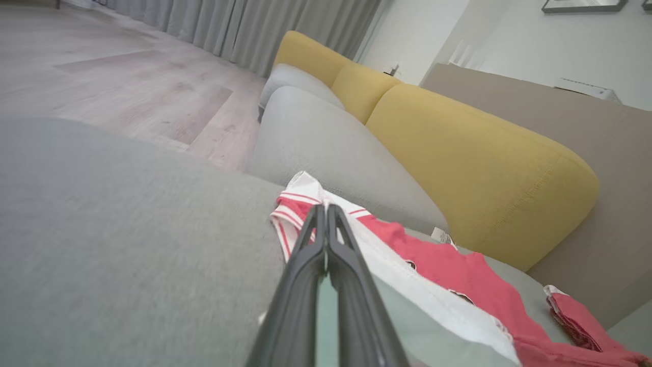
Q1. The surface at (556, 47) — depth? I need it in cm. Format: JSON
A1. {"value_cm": 122.4}

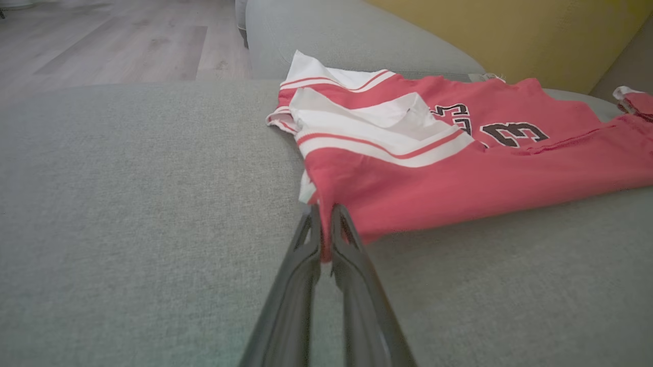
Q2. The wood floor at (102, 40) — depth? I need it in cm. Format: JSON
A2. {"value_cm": 143.3}

